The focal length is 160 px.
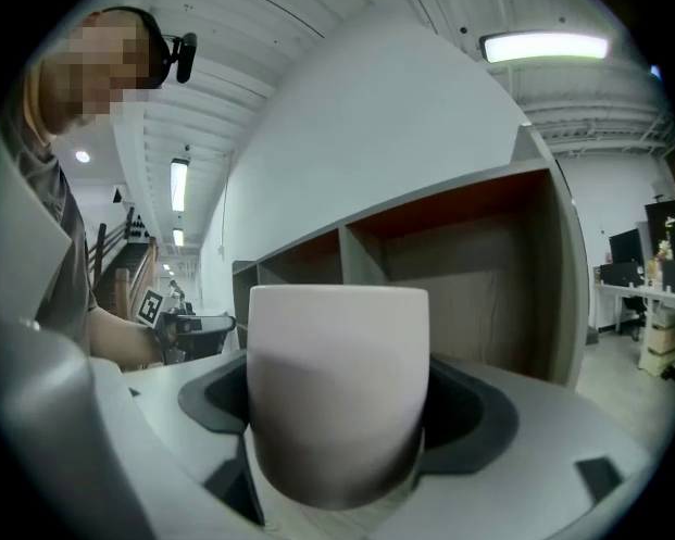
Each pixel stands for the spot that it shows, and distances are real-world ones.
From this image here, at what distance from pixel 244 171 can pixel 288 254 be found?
117.0 centimetres

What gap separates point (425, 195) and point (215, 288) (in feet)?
7.33

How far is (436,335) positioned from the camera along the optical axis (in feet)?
0.83

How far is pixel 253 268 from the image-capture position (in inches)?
20.36

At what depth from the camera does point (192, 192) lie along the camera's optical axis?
2.00 metres

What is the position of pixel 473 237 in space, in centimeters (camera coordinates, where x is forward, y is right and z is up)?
(21.7, 21.7, 5.3)

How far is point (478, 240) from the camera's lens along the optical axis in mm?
211

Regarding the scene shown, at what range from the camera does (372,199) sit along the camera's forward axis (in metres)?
0.35

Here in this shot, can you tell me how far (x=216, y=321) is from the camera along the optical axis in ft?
0.82

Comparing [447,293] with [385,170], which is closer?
[447,293]

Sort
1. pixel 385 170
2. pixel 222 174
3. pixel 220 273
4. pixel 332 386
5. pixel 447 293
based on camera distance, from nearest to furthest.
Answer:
pixel 332 386 < pixel 447 293 < pixel 385 170 < pixel 220 273 < pixel 222 174

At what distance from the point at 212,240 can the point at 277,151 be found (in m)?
1.96

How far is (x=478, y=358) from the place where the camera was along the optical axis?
19.9 centimetres

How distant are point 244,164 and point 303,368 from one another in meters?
1.55

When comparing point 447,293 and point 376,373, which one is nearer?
point 376,373

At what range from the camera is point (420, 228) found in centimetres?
26.2

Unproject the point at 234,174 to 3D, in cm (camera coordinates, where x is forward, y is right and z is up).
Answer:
(129.9, -99.3, 92.8)

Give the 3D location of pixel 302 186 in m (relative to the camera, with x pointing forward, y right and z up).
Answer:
(0.528, -0.120, 0.291)

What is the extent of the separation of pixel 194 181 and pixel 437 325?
3.11 m

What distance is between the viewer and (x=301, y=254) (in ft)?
1.29

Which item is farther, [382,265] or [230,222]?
[230,222]

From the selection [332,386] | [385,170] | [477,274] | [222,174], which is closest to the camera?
[332,386]

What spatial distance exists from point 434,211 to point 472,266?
117mm
